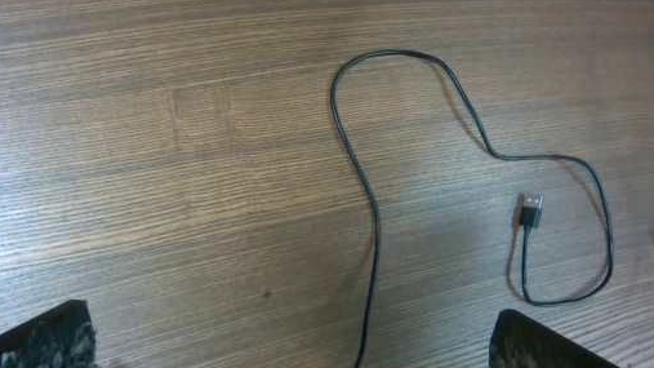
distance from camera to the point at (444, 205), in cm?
Depth: 34.3 centimetres.

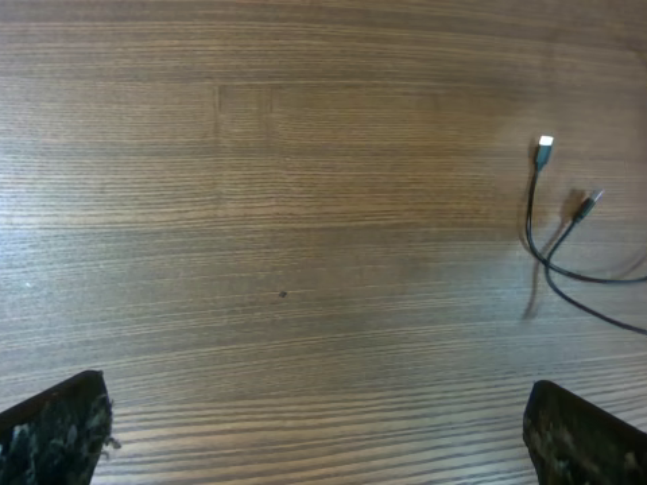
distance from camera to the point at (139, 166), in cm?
Depth: 29.6 centimetres.

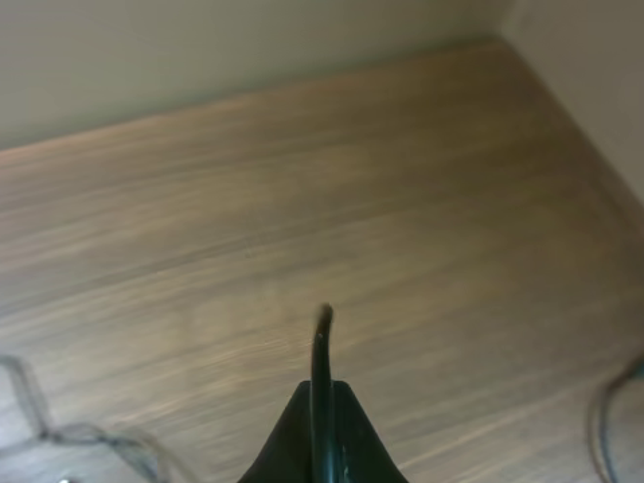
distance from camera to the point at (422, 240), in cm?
Depth: 52.7 centimetres.

